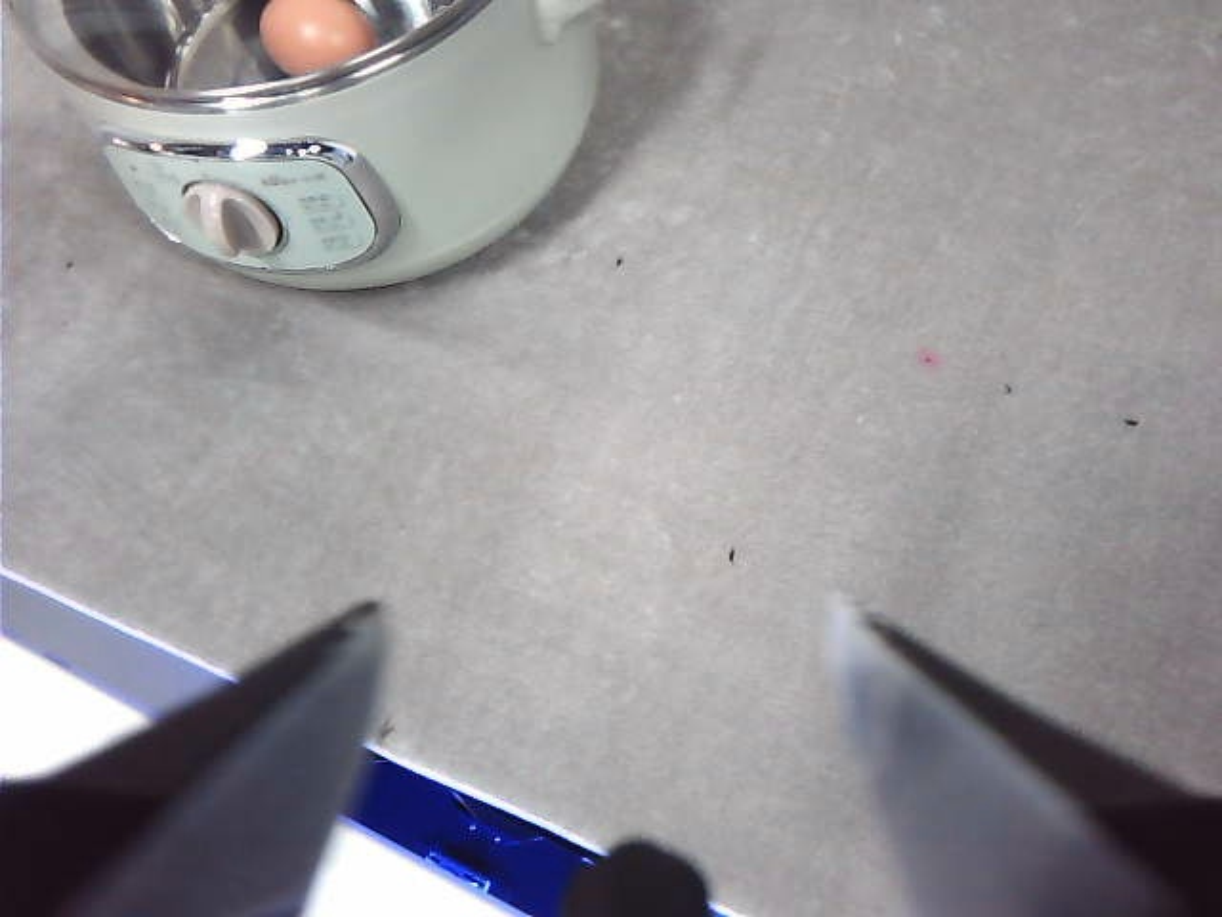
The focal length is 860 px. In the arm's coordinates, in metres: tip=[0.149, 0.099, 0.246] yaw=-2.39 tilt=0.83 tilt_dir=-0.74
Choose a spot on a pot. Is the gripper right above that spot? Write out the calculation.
Pot: pixel (346, 172)
Spot straight below the gripper: (668, 799)
Error right in the image ≈ -0.125 m
Error up in the image ≈ 0.224 m
Image right, in the arm's axes = (cos(yaw), sin(yaw)) = (cos(-2.39), sin(-2.39)) = (-0.731, -0.683)
Image up, in the arm's axes = (-sin(yaw), cos(yaw)) = (0.683, -0.731)
Move = error right · image right + error up · image up = -0.125 · (-0.731, -0.683) + 0.224 · (0.683, -0.731) = (0.244, -0.078) m
Target = tip + move = (0.149, 0.099) + (0.244, -0.078) = (0.393, 0.021) m
Length of the move = √(0.244² + (-0.078)²) = 0.256 m
Lined up (within 0.02 m)? 0.256 ≥ 0.02, so no
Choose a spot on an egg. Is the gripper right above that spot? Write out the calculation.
Egg: pixel (316, 31)
Spot straight below the gripper: (668, 799)
Error right in the image ≈ -0.166 m
Error up in the image ≈ 0.337 m
Image right, in the arm's axes = (cos(yaw), sin(yaw)) = (cos(-2.39), sin(-2.39)) = (-0.731, -0.683)
Image up, in the arm's axes = (-sin(yaw), cos(yaw)) = (0.683, -0.731)
Move = error right · image right + error up · image up = -0.166 · (-0.731, -0.683) + 0.337 · (0.683, -0.731) = (0.352, -0.133) m
Target = tip + move = (0.149, 0.099) + (0.352, -0.133) = (0.501, -0.034) m
Length of the move = √(0.352² + (-0.133)²) = 0.376 m
Lined up (within 0.02 m)? 0.376 ≥ 0.02, so no
